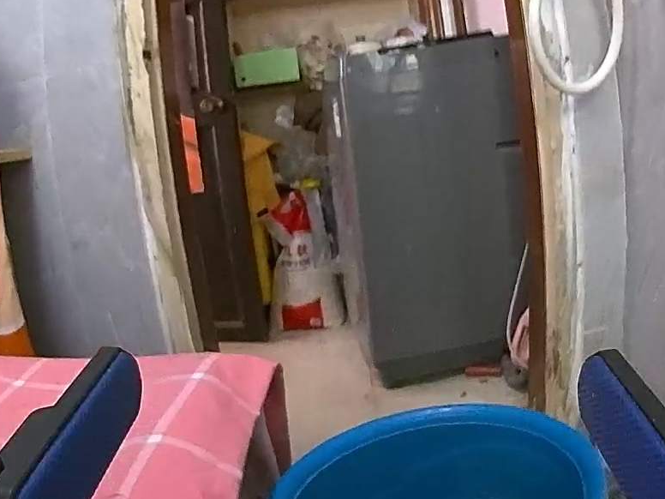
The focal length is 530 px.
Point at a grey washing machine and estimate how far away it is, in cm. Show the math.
Position in the image: (427, 181)
Opposite edges: (412, 45), (448, 373)
Size in pixels = sqrt((448 - 412)^2 + (373 - 45)^2) = 330 px
Physical size: about 83.7 cm
Distance from the camera = focal length * physical size / size in pixels = 530 * 83.7 / 330 = 134.4 cm
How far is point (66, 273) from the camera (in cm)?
85.0
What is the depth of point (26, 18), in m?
0.785
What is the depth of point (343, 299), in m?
1.864
